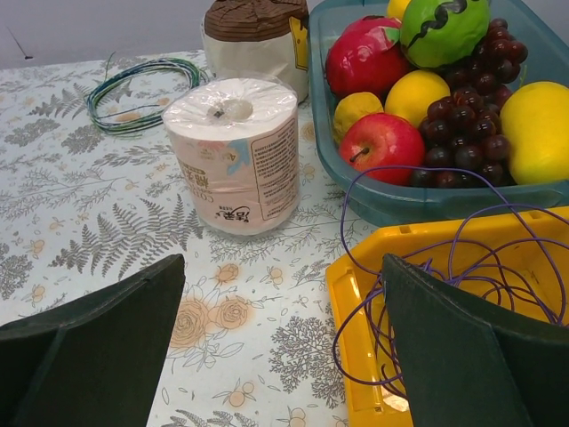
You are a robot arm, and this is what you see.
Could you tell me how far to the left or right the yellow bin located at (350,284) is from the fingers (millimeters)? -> Right: 50 mm
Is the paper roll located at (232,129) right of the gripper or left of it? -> Left
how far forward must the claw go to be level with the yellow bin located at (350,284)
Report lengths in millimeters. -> 47 mm
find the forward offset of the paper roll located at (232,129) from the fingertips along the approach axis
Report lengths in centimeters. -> 14.0 cm
